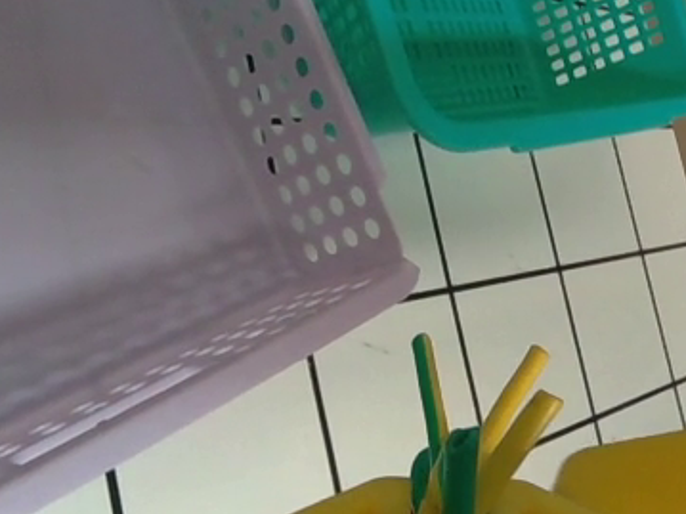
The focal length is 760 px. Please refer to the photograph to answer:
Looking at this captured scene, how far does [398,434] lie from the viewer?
39.1 centimetres

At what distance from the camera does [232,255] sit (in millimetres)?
359

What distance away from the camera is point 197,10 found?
13.78 inches

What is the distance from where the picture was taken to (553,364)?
1.532ft

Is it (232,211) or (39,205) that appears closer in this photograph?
(39,205)

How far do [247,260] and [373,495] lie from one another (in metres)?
0.28

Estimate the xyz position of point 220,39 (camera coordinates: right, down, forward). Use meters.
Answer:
(-0.054, -0.098, 0.347)

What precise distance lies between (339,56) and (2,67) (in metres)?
0.14

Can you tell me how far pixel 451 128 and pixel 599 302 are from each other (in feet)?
0.83

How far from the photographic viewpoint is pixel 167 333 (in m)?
0.34

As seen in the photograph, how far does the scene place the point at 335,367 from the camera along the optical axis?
377 millimetres

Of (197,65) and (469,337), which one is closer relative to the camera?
(197,65)

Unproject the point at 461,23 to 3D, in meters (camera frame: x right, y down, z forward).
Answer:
(0.076, -0.150, 0.477)

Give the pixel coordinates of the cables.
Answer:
(518, 396)

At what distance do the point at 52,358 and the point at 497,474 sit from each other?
0.842 feet

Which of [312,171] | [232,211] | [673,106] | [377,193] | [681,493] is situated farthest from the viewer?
[673,106]

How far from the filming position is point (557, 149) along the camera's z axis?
20.16 inches

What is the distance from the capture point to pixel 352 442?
0.37m
